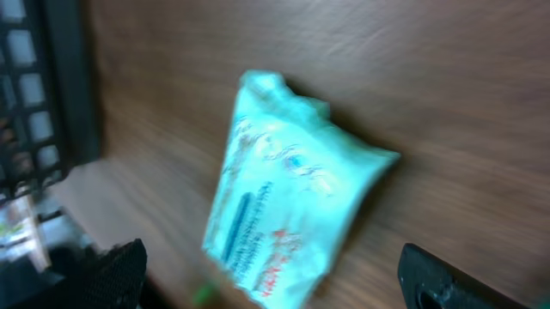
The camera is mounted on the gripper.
**the pale green packet relative to the jaws, all three axes please
[mm]**
Right 13 mm; up 14 mm; forward 35 mm

